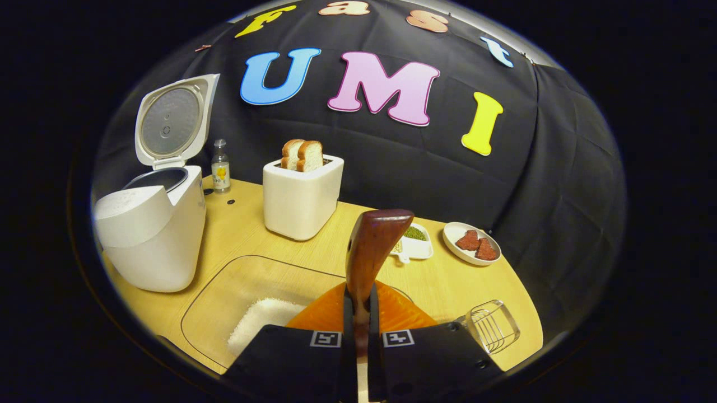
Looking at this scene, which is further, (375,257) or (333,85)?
(333,85)

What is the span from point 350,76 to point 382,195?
0.520 m

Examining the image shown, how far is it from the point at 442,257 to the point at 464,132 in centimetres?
52.2

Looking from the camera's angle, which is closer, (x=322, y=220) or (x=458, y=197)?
(x=322, y=220)

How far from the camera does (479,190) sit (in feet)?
2.124

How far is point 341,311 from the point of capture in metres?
0.093

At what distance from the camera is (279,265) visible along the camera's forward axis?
0.922ft

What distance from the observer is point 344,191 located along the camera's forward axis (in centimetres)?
66.7

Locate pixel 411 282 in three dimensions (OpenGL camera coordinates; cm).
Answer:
(10.0, -16.5, -29.8)

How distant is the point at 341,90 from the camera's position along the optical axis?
19.46 inches

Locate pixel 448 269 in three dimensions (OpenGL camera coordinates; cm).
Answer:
(19.9, -16.1, -34.1)

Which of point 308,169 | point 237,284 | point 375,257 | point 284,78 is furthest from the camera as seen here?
point 284,78

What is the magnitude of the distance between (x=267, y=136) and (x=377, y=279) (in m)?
0.648

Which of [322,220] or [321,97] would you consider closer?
[322,220]

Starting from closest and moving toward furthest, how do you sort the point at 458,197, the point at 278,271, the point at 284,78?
the point at 278,271 → the point at 284,78 → the point at 458,197

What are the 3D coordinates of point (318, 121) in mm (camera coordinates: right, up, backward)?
(-141, 334, -549)

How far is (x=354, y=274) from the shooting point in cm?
10.2

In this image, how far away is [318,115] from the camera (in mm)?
538

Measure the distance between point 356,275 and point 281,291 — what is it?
201 millimetres

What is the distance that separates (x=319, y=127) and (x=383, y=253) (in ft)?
1.946

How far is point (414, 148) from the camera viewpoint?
0.585 m

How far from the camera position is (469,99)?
0.473m

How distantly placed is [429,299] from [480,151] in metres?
0.647
